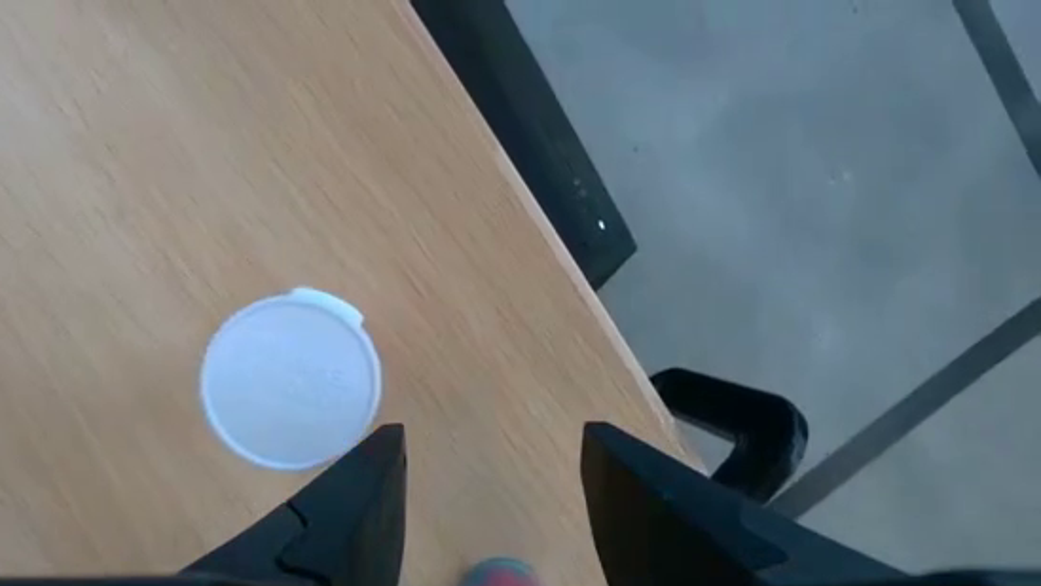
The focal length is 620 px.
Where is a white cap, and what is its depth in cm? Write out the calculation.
Location: (289, 385)
Edge pixels: (208, 415), (375, 348)
Span in the image = √((375 − 208)² + (415 − 348)²) = 180 px
Actual span ≈ 2.6 cm
Depth = focal length × actual span / span in the image = 620 × 2.6 / 180 = 9.0 cm
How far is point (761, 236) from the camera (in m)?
1.196
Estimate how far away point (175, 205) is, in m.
0.141
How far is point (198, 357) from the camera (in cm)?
14.5
